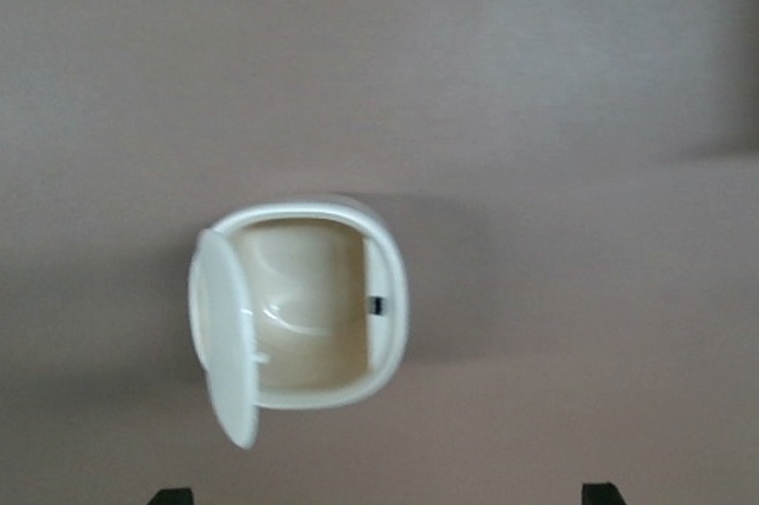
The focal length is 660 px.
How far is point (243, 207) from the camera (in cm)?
51.8
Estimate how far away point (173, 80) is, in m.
0.497
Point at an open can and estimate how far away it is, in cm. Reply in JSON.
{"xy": [398, 305], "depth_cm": 40.7}
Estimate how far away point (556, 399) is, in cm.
56.8
